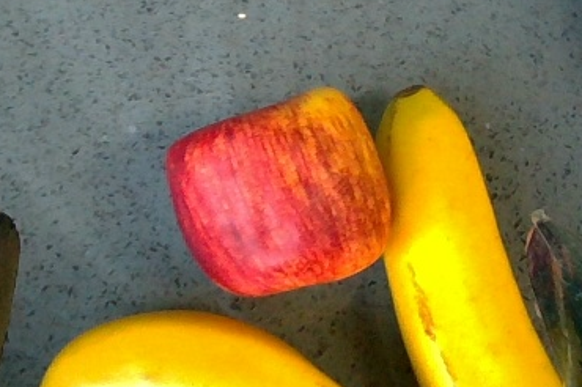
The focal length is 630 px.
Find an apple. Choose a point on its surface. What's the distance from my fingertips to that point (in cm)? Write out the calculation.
Where the fingertips would meet: at (263, 237), depth ≈ 10.2 cm
Apple: at (279, 189), depth ≈ 18.1 cm
Ahead = object depth - fingertip depth = 18.1 - 10.2 = 7.9 cm
Right of the fingertips ≈ 1.1 cm
Down from the fingertips ≈ 0.3 cm
Total distance = √(ahead² + right² + down²) = √(7.9² + 1.1² + 0.3²) = 8.0 cm
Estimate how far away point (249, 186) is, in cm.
18.3
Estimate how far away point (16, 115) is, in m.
0.281
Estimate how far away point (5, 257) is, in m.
0.095
